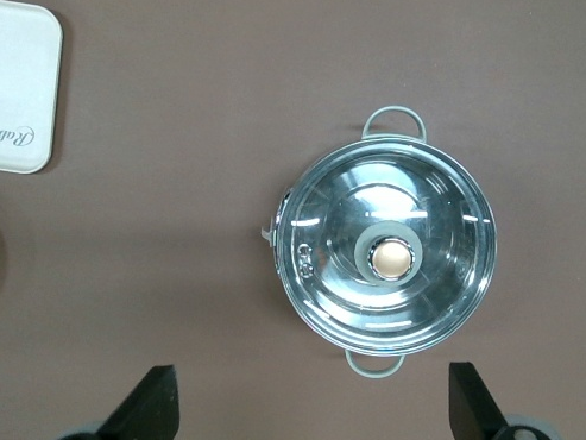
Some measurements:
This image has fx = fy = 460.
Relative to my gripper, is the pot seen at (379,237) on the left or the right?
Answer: right
